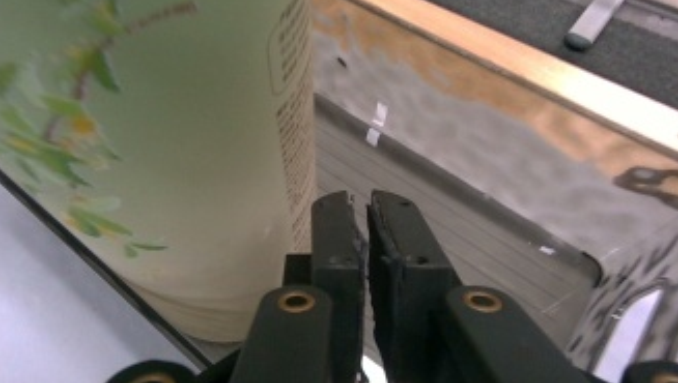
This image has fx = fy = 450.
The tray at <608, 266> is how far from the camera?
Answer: Roughly 21.2 cm.
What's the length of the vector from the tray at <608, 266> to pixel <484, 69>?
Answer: Roughly 11.1 cm.
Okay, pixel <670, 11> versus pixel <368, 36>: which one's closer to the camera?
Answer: Pixel <368, 36>.
